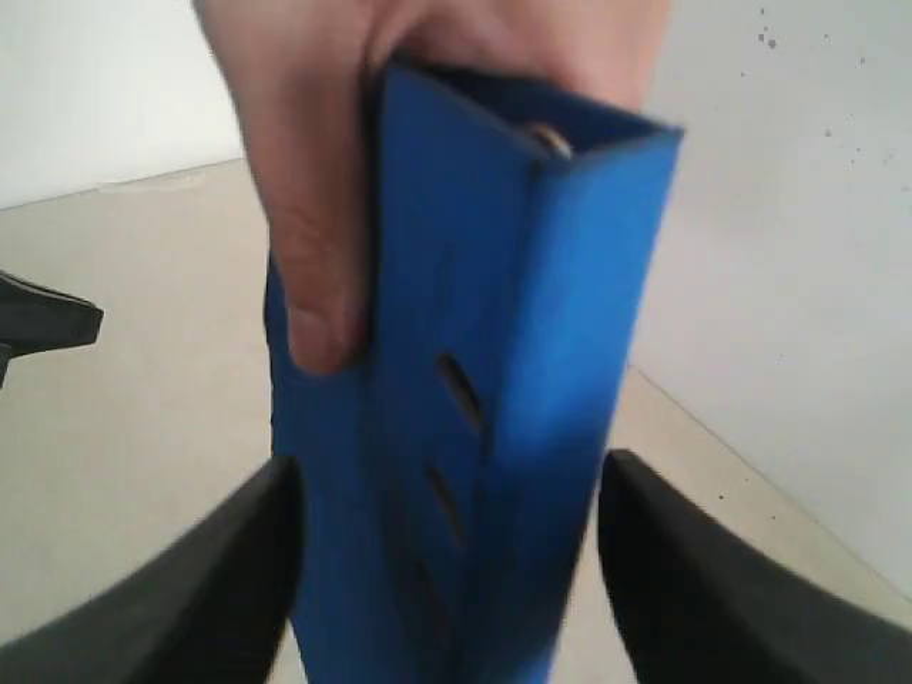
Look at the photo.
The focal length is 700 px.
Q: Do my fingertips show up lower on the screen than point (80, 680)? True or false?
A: false
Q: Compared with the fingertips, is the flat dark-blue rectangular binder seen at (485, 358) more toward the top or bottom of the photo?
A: top
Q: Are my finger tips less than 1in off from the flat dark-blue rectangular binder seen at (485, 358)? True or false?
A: false
